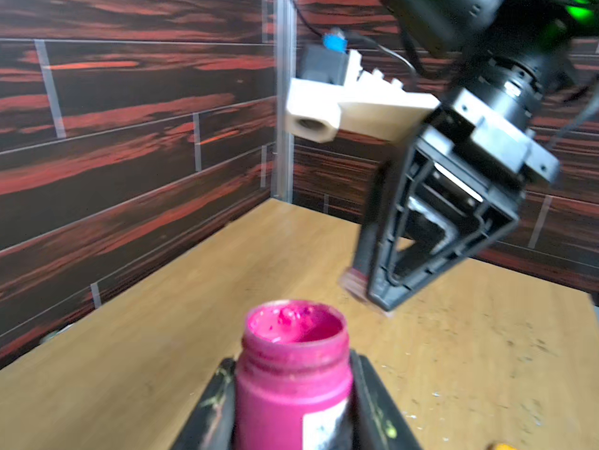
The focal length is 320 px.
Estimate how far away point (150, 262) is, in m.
0.583
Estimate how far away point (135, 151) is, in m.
0.498
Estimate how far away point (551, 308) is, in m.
0.532
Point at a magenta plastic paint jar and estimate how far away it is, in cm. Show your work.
Pixel: (294, 372)
Opposite edges: (236, 384), (351, 386)
Size in the image = √((351 - 236)² + (386 - 384)²) = 115 px
Physical size ≈ 2.8 cm
Depth = focal length · physical size / size in the image = 320 · 2.8 / 115 = 7.8 cm
